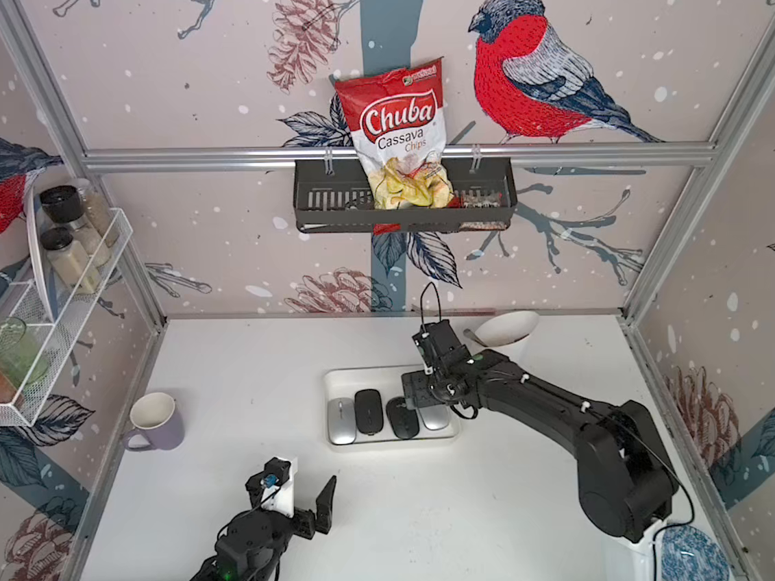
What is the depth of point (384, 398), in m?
1.054
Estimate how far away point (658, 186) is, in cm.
104.4
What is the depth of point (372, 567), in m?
0.845
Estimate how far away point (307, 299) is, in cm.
124.6
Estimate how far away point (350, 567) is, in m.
0.848
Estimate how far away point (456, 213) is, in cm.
90.9
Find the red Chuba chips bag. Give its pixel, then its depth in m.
(406, 168), 0.867 m
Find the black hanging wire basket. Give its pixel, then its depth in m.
(331, 196), 0.950 m
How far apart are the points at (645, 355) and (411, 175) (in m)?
0.749
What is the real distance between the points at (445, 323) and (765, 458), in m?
0.617
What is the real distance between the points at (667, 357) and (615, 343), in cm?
11.1
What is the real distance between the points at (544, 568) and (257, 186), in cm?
90.3
